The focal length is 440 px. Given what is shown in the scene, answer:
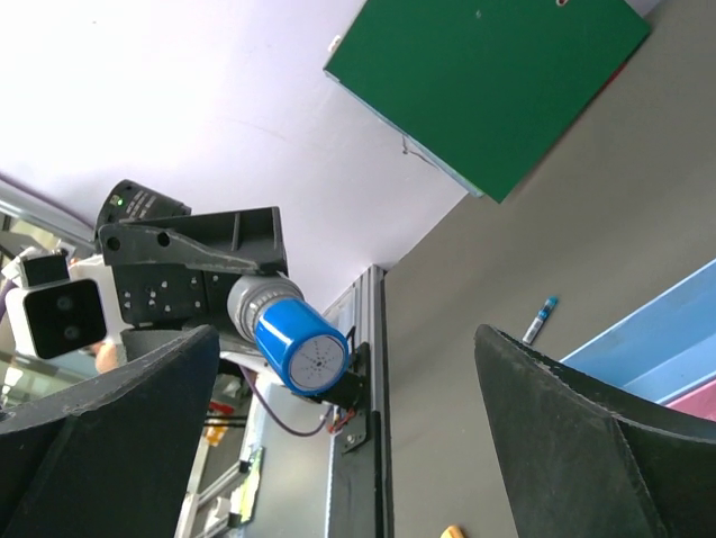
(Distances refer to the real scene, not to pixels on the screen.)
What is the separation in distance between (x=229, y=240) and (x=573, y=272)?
0.40m

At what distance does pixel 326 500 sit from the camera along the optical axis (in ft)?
2.37

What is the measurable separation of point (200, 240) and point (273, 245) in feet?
0.18

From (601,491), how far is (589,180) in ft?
1.79

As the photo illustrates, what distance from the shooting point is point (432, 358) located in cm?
65.6

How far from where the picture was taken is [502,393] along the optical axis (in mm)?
121

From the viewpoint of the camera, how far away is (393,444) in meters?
0.64

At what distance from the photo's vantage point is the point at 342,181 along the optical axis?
85.3 centimetres

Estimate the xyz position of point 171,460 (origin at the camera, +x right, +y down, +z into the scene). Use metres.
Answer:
(-0.046, 0.047, 0.107)

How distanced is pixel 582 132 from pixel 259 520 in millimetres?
933

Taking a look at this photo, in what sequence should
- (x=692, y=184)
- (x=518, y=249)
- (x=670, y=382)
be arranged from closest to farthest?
(x=670, y=382)
(x=692, y=184)
(x=518, y=249)

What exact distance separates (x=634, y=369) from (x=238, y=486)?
0.98m

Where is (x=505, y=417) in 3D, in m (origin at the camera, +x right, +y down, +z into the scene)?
(0.040, 0.040, 0.119)

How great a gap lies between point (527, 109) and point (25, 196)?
0.94 m

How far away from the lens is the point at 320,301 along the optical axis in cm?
108.1

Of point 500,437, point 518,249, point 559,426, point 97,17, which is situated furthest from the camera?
point 97,17

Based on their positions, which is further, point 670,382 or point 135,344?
point 670,382

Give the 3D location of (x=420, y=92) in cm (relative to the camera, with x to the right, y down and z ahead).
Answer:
(8.4, -23.4, 58.6)

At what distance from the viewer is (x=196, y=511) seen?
1.22m

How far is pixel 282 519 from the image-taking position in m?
0.82

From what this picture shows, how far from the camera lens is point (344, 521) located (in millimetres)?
647

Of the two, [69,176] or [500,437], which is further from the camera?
[69,176]
